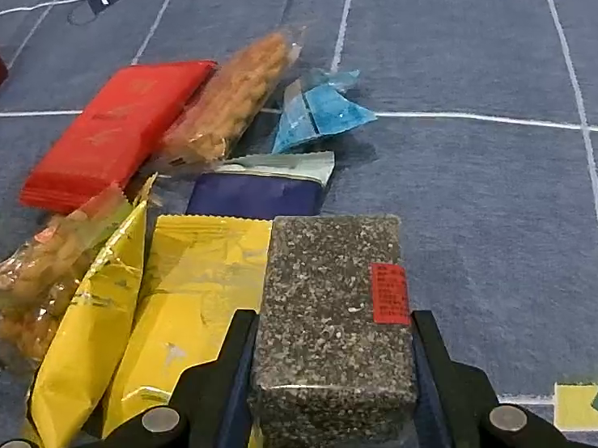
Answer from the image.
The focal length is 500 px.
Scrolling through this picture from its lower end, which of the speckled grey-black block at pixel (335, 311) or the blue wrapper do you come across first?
the speckled grey-black block
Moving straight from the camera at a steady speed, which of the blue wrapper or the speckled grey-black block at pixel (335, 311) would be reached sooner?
the speckled grey-black block
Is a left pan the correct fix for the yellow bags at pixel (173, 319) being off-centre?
yes
